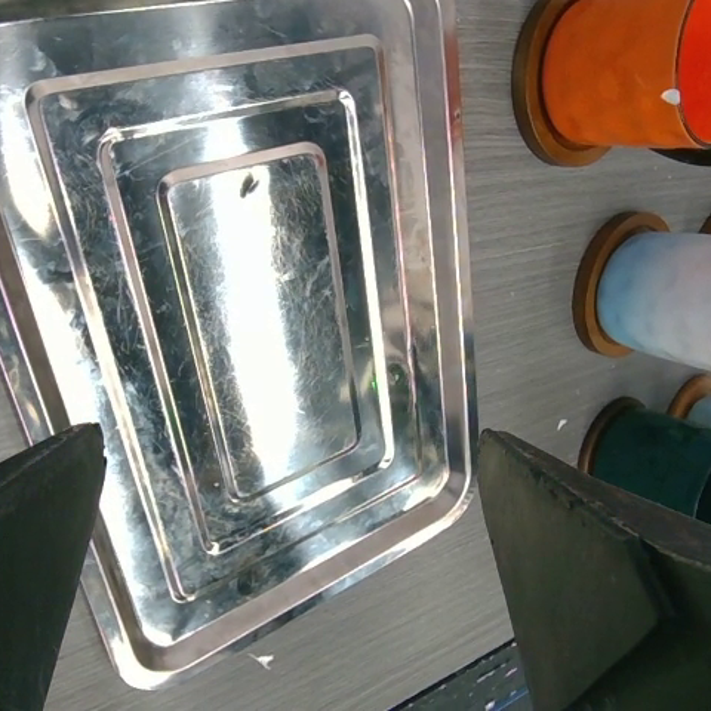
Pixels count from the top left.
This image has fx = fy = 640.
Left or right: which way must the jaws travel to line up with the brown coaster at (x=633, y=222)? Right
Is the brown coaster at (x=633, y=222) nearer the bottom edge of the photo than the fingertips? No
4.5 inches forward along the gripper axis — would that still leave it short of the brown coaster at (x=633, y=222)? Yes
